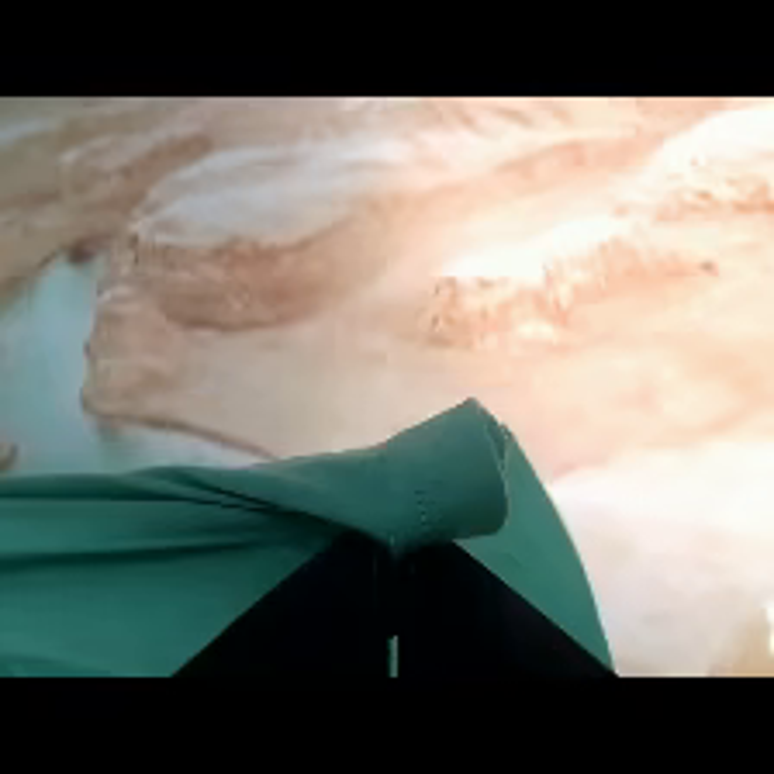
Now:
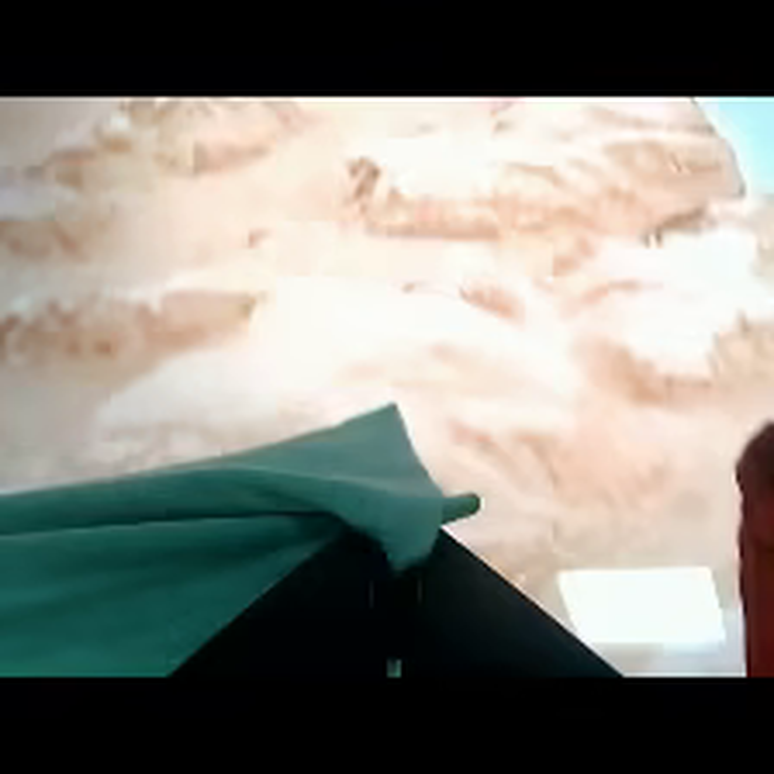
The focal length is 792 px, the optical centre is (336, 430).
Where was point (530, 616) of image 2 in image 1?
on the gripper
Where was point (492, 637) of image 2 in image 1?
on the gripper
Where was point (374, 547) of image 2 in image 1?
on the gripper
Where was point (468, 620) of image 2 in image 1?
on the gripper
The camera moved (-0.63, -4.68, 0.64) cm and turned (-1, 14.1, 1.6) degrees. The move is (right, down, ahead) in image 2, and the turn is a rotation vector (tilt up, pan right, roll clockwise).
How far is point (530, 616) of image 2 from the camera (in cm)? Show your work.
Same point in image 1: it moves with the camera, so can't triangulate
Depth by eye ≈ 11.4 cm
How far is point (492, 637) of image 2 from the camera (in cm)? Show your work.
Same point in image 1: it moves with the camera, so can't triangulate
Depth by eye ≈ 10.6 cm
